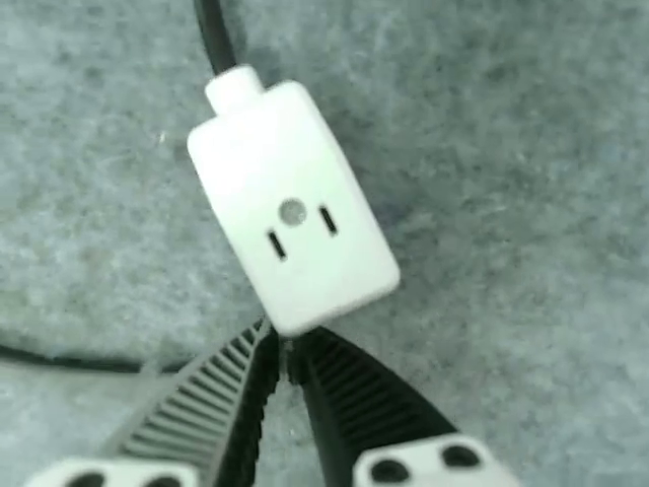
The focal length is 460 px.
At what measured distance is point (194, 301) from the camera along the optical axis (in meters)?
0.140

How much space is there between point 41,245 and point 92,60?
5.5 cm

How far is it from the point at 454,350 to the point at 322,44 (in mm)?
98

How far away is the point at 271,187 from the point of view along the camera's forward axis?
9.2 centimetres

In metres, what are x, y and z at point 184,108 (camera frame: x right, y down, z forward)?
(-0.034, -0.034, 0.121)

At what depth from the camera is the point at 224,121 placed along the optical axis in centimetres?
9.2

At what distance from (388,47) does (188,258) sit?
8.0cm

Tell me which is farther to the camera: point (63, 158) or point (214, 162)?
point (63, 158)

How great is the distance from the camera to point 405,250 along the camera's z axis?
0.135m

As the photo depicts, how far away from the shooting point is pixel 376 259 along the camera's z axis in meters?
0.093

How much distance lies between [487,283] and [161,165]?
0.099 meters

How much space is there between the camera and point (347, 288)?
9.5 cm

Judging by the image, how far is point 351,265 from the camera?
94 mm

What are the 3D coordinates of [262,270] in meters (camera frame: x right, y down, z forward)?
(-0.011, 0.006, 0.095)

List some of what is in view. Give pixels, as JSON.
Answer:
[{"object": "white outlet socket", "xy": [295, 228]}, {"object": "black cable", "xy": [208, 30]}]

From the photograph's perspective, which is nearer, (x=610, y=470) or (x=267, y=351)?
(x=267, y=351)

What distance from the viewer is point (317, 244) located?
9.4 centimetres

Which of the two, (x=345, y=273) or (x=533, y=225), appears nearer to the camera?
(x=345, y=273)
